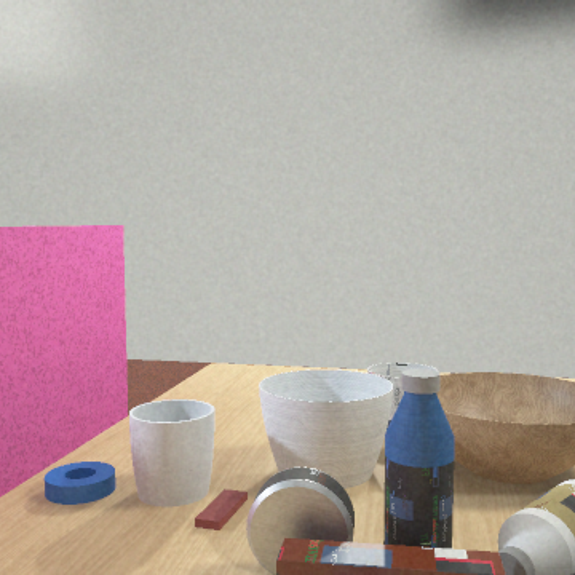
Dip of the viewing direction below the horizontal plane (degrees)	6
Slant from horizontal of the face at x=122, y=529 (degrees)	0
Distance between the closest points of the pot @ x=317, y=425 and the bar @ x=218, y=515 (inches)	2
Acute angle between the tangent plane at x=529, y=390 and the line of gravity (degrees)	22
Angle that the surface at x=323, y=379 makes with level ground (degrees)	84
